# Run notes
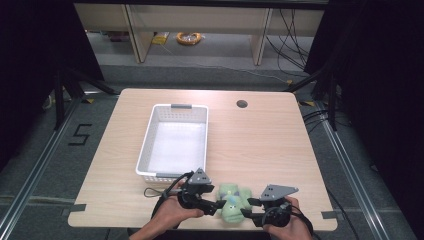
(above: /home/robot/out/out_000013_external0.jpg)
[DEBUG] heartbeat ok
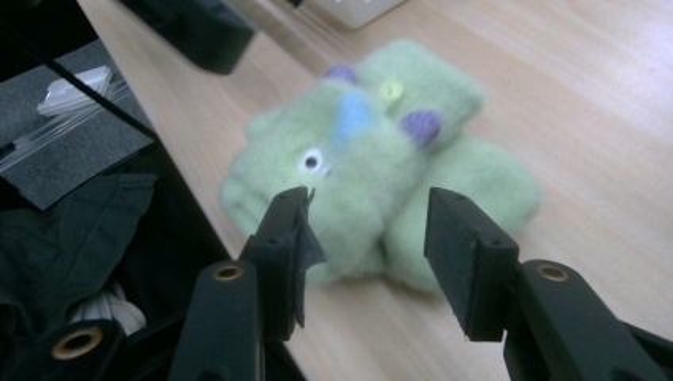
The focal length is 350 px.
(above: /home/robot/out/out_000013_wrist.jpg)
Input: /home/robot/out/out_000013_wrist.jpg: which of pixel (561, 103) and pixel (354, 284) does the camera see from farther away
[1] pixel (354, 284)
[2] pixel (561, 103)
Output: 2
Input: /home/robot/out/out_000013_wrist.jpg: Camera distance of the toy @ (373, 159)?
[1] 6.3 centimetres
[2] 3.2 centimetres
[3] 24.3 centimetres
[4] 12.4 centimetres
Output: 4
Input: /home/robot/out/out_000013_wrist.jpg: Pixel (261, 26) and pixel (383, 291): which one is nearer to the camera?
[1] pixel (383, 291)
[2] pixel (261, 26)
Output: 1
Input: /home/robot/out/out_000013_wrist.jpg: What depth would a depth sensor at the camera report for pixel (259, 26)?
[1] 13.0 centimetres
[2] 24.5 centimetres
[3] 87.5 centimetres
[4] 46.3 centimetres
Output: 2
